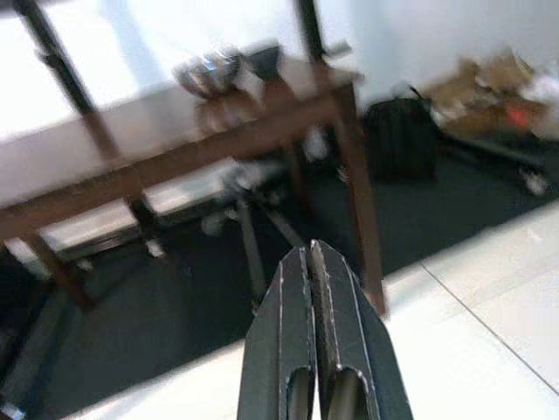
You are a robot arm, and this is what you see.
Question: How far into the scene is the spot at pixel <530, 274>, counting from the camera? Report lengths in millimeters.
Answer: About 942 millimeters

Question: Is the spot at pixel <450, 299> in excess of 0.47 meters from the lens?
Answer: Yes

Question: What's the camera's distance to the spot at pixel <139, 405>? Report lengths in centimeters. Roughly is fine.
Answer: About 94 centimeters

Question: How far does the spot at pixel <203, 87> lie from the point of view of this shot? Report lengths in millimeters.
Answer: About 779 millimeters

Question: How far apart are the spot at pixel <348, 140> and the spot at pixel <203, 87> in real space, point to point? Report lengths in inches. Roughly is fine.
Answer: About 13 inches

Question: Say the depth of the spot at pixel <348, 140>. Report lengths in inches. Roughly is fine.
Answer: About 27 inches

